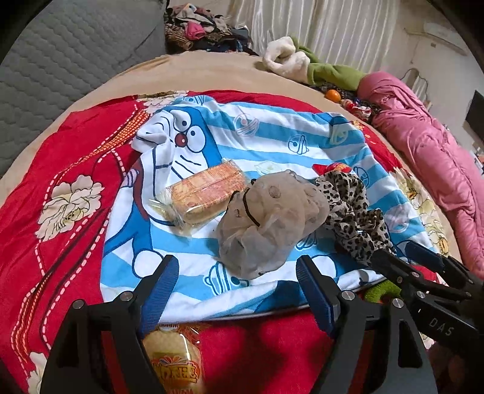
1. If the robot picked up the snack packet at (192,201), which horizontal direction would it need to carry it to reach the leopard-print cloth at (360,230)?
right
2. Is the snack packet at (192,201) too wide for fingers limited to a 8 cm opening? Return a boolean.
False
